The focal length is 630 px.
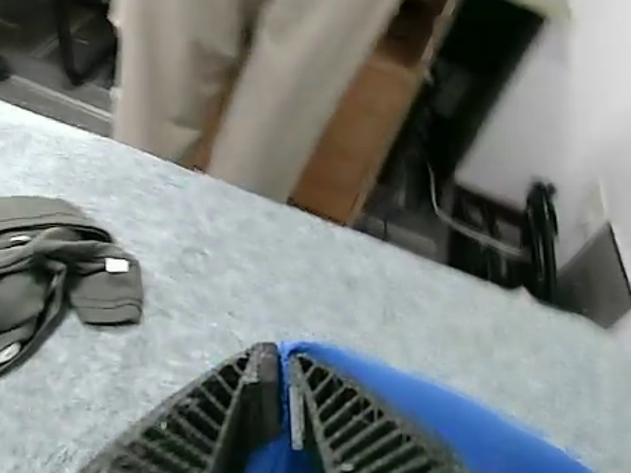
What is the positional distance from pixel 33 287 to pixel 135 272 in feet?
0.268

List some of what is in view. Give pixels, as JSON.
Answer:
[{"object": "blue shirt", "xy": [474, 459]}]

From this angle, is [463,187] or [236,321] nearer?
[236,321]

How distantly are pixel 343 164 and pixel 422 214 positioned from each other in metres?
0.489

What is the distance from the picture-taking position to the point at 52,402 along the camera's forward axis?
44.2 centimetres

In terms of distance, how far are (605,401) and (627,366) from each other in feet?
0.194

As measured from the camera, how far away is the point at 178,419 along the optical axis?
103 millimetres

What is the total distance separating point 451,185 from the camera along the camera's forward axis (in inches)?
66.51

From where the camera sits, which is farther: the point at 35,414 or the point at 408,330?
the point at 408,330

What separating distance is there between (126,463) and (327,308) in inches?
18.84

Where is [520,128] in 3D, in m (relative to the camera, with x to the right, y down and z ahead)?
(0.495, -0.261, 1.541)

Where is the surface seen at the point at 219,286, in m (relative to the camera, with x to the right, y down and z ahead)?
(-0.085, 0.044, 0.557)

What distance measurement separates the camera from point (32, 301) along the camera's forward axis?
454 mm

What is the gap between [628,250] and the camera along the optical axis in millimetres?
1172

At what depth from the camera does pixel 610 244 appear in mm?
1223

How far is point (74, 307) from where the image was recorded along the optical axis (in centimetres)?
49.3

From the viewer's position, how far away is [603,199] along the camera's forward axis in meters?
1.265

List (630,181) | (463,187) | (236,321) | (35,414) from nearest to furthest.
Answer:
(35,414)
(236,321)
(630,181)
(463,187)
